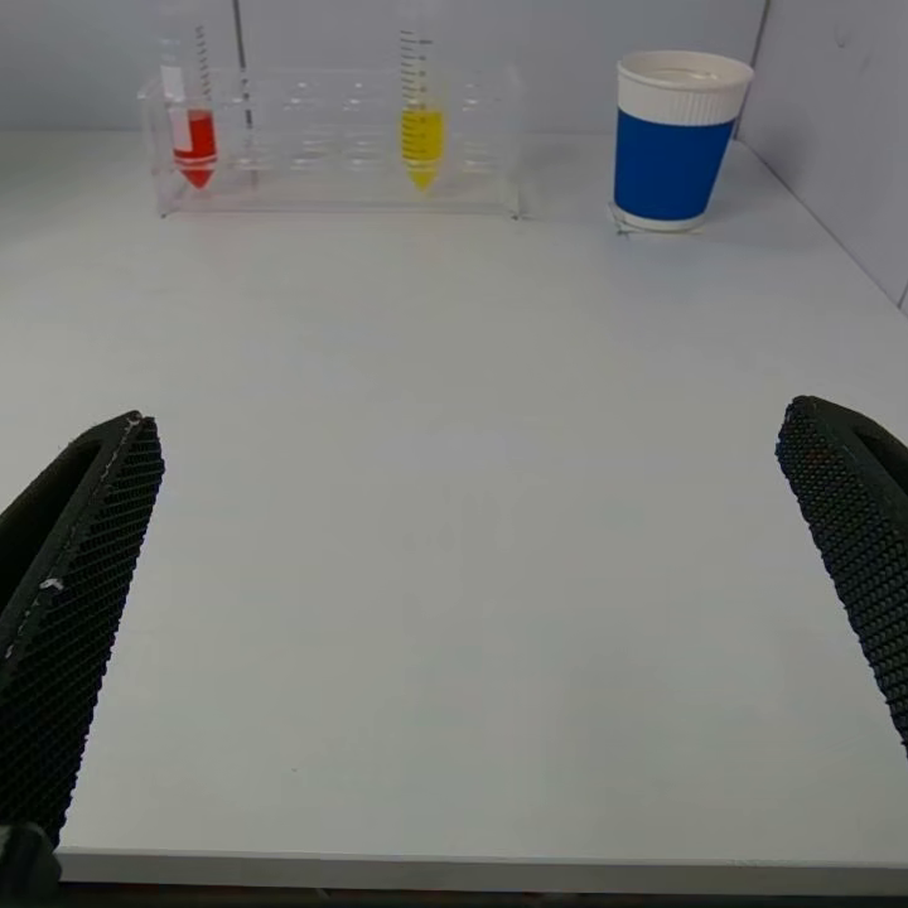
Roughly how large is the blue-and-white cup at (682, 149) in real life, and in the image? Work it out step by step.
True size ≈ 10.9 cm
Opposite edges: (680, 230), (686, 52)
Apparent size = sqrt((686 - 680)^2 + (230 - 52)^2) = 178 px
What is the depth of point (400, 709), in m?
0.25
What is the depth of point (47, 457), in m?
0.34
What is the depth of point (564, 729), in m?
0.24
